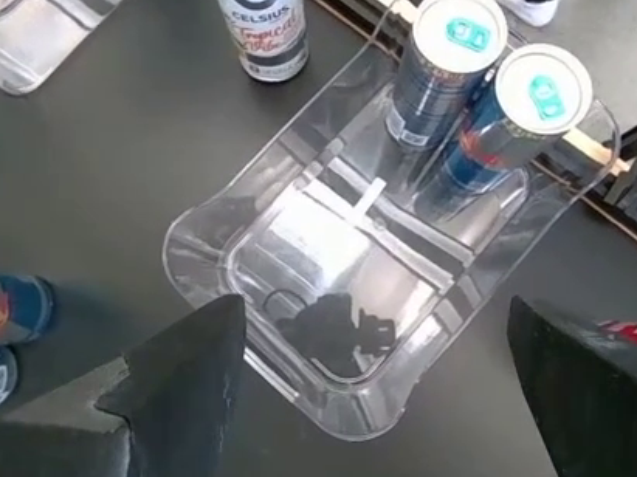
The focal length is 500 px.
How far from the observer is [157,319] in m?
0.390

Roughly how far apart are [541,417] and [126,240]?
0.365 meters

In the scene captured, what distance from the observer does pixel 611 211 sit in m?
0.392

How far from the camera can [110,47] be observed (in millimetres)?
426

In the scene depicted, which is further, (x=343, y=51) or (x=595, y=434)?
(x=343, y=51)

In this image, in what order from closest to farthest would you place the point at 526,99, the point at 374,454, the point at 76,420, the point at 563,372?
1. the point at 76,420
2. the point at 563,372
3. the point at 526,99
4. the point at 374,454

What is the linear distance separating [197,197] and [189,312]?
90mm

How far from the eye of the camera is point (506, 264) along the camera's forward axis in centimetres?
39.1

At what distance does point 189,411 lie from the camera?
7.6 centimetres

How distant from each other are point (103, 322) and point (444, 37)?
31.5 cm

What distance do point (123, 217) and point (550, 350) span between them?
1.225ft

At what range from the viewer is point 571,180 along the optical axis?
1.294ft

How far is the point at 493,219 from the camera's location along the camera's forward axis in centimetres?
39.6

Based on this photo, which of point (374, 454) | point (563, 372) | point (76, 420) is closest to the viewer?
point (76, 420)

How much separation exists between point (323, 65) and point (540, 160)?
19.3 cm

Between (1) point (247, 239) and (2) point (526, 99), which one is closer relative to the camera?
(2) point (526, 99)

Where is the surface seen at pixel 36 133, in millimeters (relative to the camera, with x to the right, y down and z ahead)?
(-232, -86, 416)

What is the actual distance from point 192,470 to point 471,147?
0.288 m

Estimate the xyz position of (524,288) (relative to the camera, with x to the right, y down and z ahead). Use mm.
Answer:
(160, 39, 390)

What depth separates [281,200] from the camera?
15.78 inches

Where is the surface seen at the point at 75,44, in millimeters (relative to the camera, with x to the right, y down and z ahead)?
(-203, -163, 421)

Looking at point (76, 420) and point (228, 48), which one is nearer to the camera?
point (76, 420)

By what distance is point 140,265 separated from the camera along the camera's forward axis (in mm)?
397
